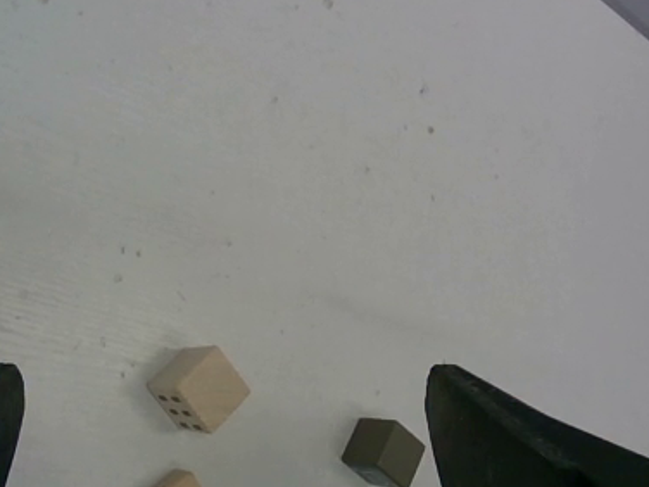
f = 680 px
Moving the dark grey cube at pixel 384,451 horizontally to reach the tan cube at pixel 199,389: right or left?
left
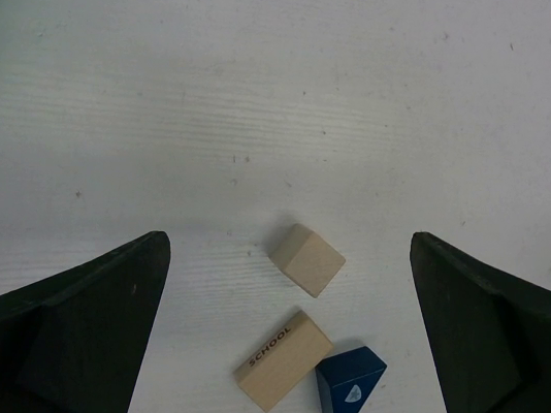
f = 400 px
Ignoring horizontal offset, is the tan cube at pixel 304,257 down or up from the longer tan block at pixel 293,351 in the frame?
up
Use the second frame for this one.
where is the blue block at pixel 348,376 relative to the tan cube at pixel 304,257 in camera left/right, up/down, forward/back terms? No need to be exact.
3 cm right, 8 cm down, 2 cm forward
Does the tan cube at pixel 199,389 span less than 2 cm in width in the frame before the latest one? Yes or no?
no
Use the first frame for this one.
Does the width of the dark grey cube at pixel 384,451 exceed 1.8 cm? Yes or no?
yes
